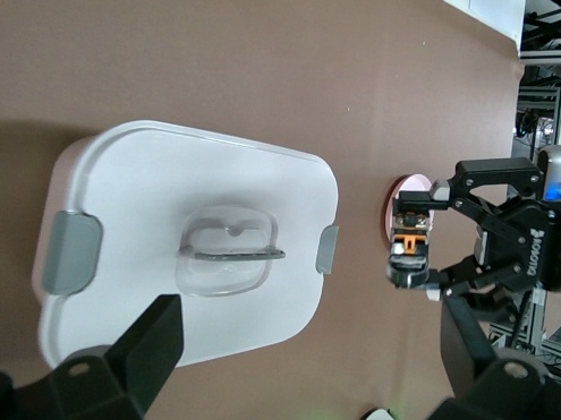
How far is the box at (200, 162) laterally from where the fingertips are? About 127 mm left, I think.
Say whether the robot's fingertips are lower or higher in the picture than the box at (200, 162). In the picture, the robot's fingertips appear lower than the box at (200, 162).
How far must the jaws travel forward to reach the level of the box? About 270 mm along the axis.
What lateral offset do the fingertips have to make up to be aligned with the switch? Probably 66 mm right.
